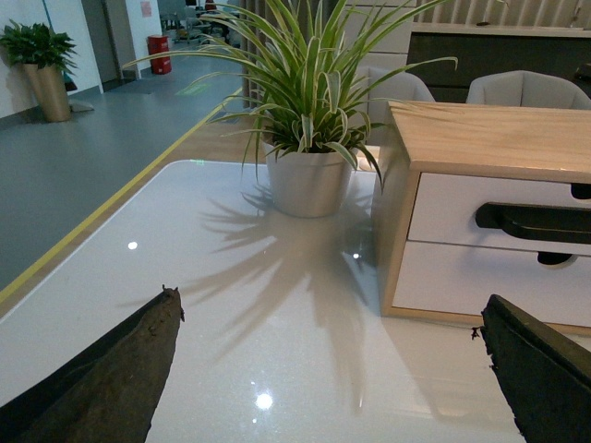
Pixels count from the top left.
Operator: How far to go forward till I'm level with the handle near (530, 221)?
Robot: Approx. 8.9 inches.
Operator: Does the drawer near (448, 202) lie left or right of the jaws?
Robot: Right.
Operator: Should you shift left or right to be lined up with the handle near (530, 221)?
Robot: Right.
Operator: How far must the jaws travel forward to reach the level of the drawer near (448, 202)?
Robot: Approx. 10.1 inches.
